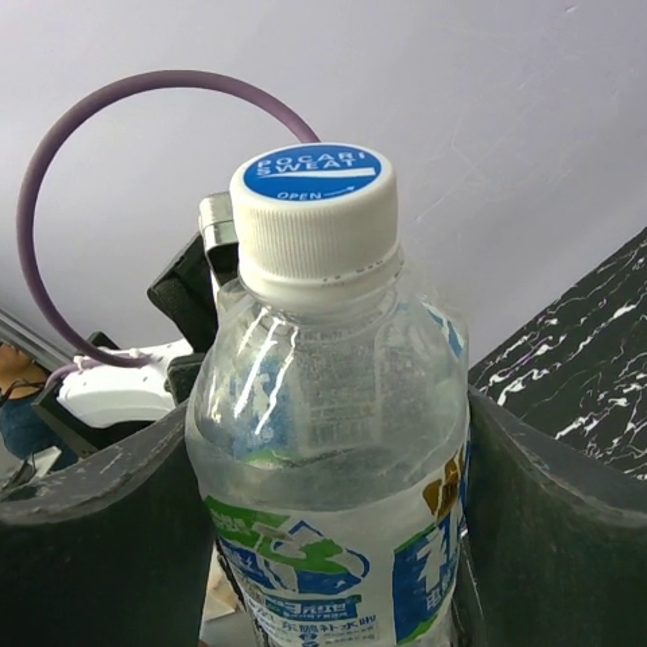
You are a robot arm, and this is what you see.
The lateral offset of the blue-white label at (313, 171) from the gripper fingertips is 5 millimetres to the left.
Distance from the claw tips to the bottle is estimated at 49 millimetres.
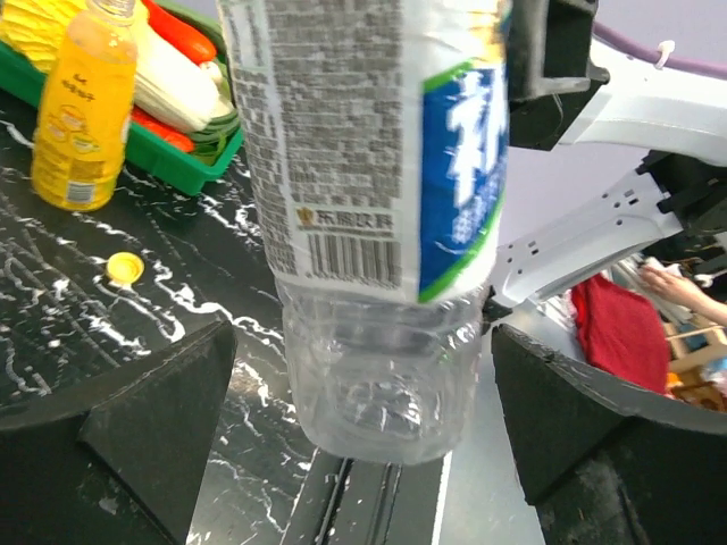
The lateral offset of the blue-white label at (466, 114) from the gripper fingertips is 21 millimetres to the right.
Distance from the claw tips to the juice bottle at (84, 116) is estimated at 334 millimetres.
